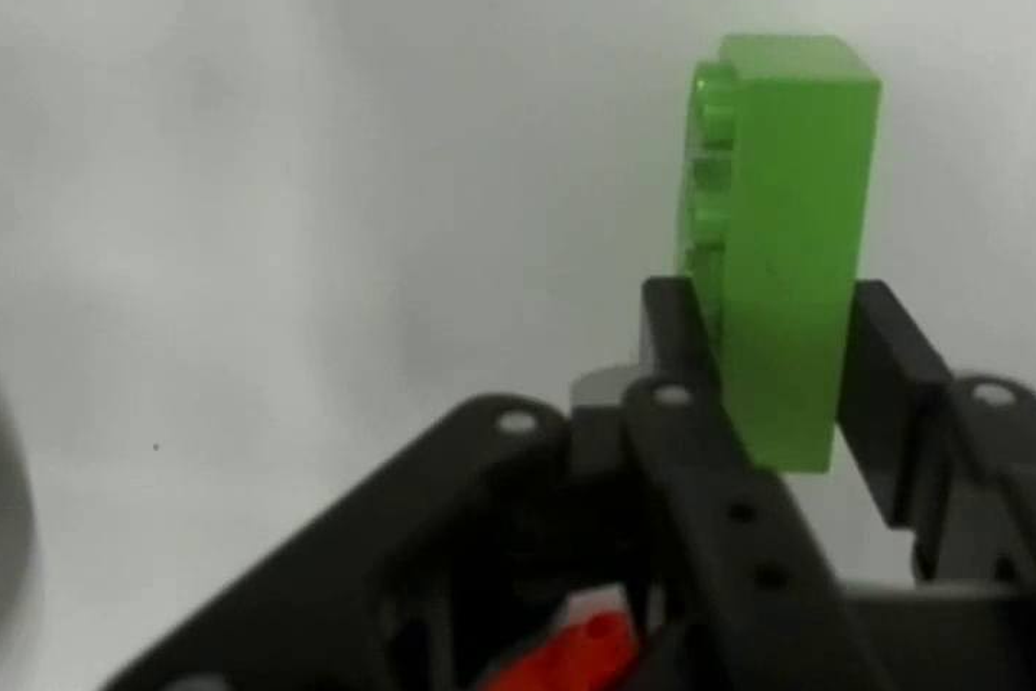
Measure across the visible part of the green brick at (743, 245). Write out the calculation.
Physical span ≈ 2.6 cm
Opposite edges: (679, 237), (857, 260)
Span in pixels = sqrt((857 - 679)^2 + (260 - 237)^2) = 179 px
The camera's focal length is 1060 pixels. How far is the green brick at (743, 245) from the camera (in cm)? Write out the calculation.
Distance from the camera = focal length * physical span / span in pixels = 1060 * 2.6 / 179 = 15.4 cm
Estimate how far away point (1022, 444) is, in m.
0.117
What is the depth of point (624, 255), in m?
0.193
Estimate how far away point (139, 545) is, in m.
0.220
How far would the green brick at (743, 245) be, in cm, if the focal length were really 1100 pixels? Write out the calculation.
Distance from the camera = focal length * physical span / span in pixels = 1100 * 2.6 / 179 = 16.0 cm
